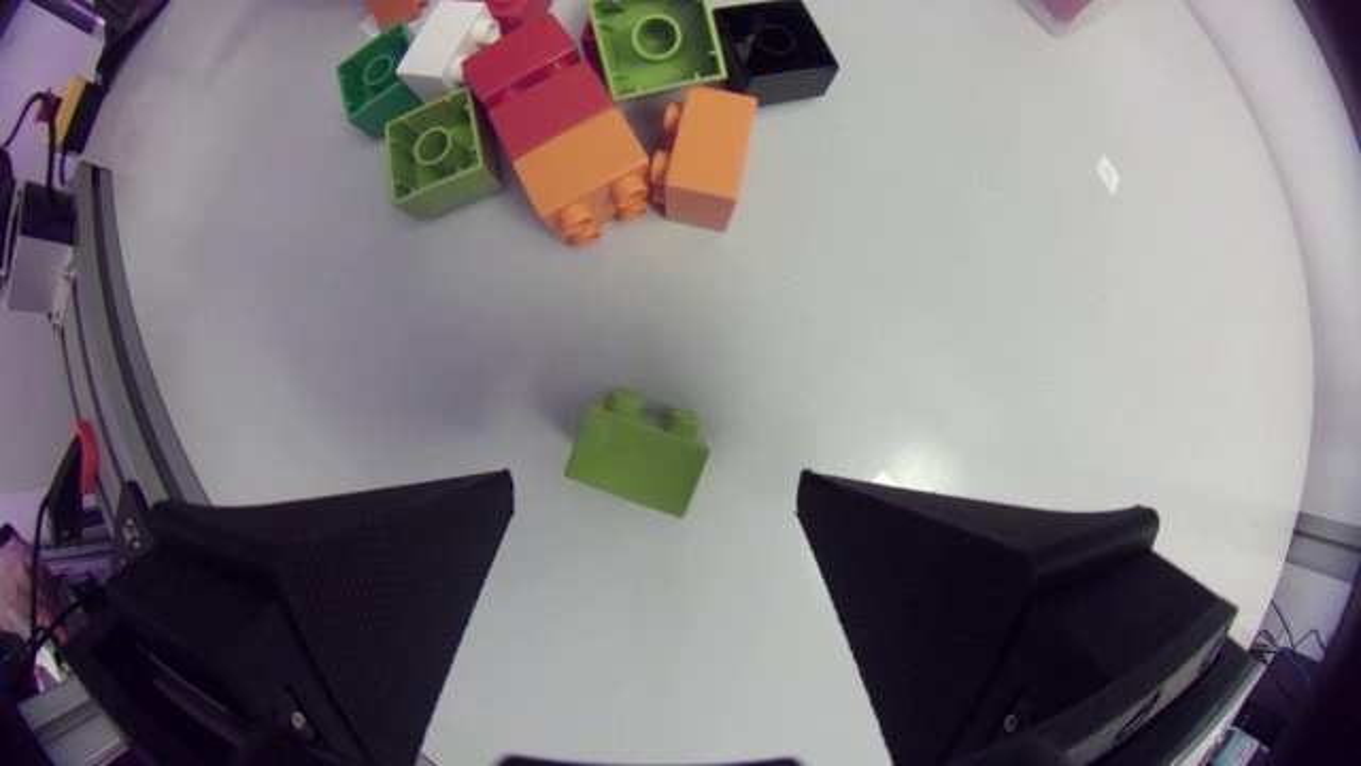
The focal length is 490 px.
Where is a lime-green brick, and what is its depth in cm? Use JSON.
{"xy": [639, 454], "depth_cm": 11.4}
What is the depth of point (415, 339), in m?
0.15
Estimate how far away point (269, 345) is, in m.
0.15
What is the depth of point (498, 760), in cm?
14.5
